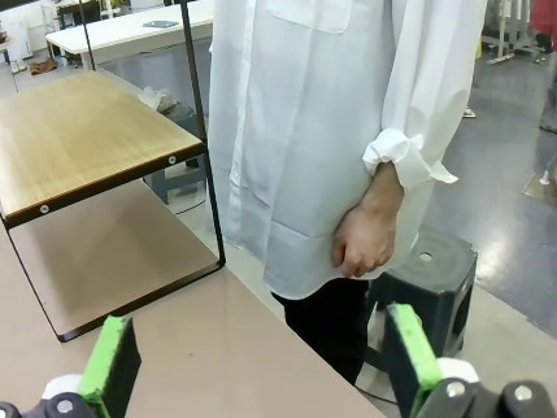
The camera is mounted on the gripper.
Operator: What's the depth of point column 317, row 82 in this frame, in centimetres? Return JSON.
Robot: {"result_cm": 57.7}
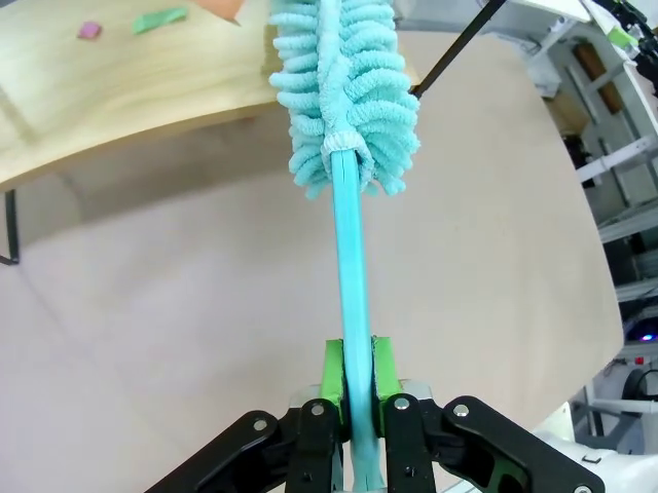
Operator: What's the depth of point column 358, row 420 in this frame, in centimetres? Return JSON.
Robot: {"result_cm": 11.8}
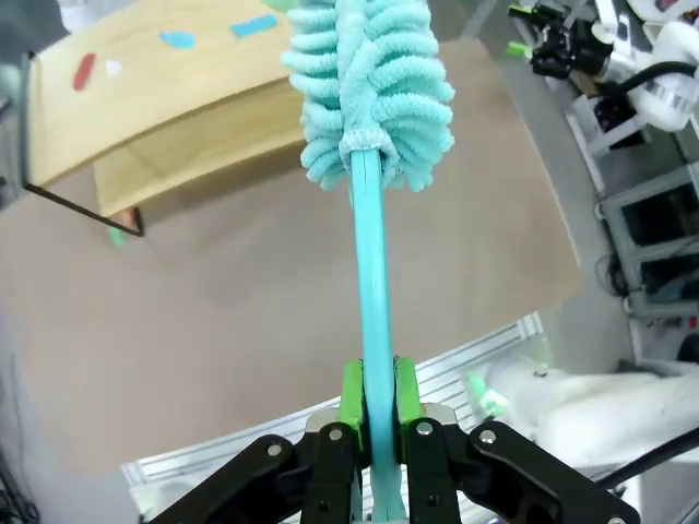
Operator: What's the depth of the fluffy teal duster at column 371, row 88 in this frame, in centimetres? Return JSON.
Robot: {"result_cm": 11.7}
